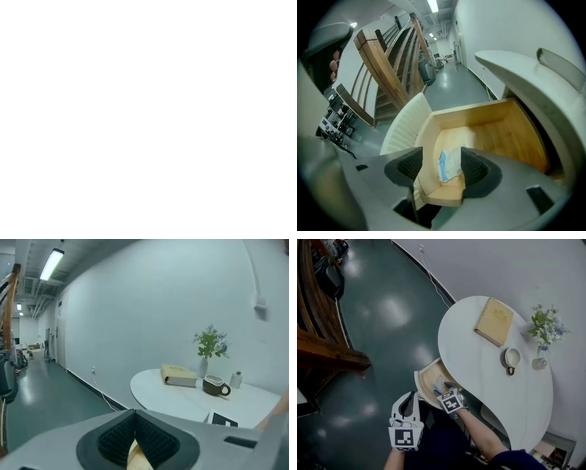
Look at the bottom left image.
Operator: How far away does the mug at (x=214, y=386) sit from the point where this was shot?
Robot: 38.2cm
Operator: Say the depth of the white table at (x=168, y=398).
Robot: 35.2cm
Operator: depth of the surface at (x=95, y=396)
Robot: 137.9cm
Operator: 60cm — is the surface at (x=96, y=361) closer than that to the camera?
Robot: nope
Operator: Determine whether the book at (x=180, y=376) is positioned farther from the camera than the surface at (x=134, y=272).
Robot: nope
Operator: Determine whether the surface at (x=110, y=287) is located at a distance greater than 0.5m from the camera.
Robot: yep
